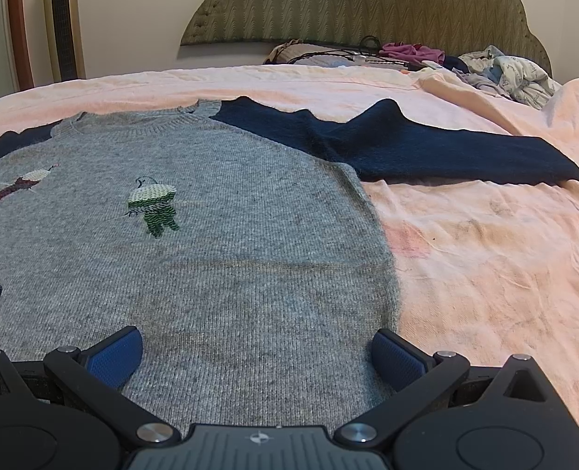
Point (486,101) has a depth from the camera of 46cm.
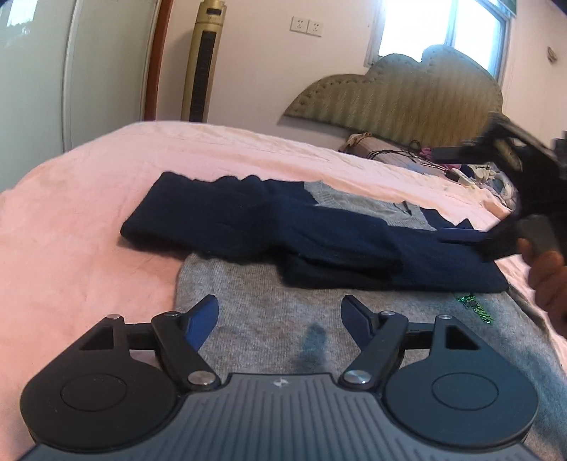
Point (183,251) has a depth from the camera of 21cm.
